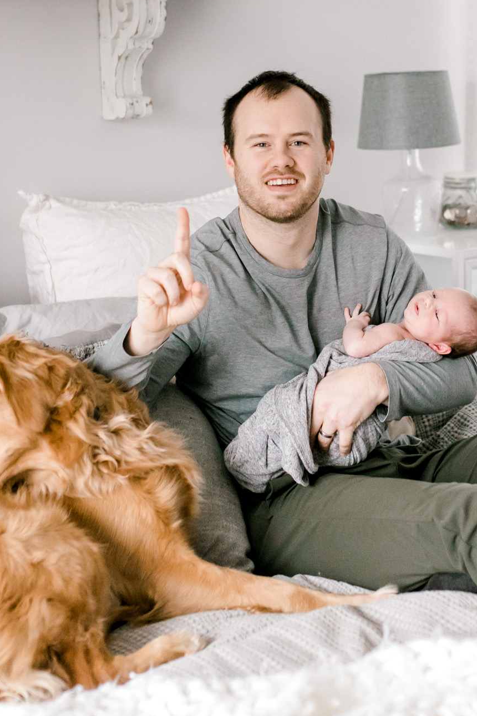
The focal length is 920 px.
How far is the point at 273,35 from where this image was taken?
111 inches

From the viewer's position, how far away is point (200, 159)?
2.75m

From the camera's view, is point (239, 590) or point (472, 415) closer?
point (239, 590)

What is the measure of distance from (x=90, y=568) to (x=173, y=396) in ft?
1.68

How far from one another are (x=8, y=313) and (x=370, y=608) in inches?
43.1

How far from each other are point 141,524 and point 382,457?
53cm

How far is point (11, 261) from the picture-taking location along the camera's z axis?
2473mm

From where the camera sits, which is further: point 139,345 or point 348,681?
point 139,345

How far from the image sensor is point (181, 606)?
130 cm

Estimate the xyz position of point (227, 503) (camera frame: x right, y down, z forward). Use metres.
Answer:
(-0.02, 0.24, 1.54)

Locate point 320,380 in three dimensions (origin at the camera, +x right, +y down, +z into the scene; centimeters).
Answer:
(14, 4, 156)

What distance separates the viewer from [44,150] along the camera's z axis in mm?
2481

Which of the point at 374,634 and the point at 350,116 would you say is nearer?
the point at 374,634

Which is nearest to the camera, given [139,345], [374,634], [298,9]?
[374,634]

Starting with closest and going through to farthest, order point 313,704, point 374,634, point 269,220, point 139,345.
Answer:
point 313,704 → point 374,634 → point 139,345 → point 269,220

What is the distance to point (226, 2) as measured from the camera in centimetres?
271

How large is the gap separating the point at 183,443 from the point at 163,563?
0.23m

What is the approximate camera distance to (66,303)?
1.97 metres

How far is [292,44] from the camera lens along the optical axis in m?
2.88

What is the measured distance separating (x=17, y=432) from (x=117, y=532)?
202 mm

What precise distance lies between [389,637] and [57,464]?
488 millimetres

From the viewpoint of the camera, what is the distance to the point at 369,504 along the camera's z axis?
143 cm

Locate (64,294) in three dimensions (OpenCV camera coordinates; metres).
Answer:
(-0.42, -0.15, 2.19)
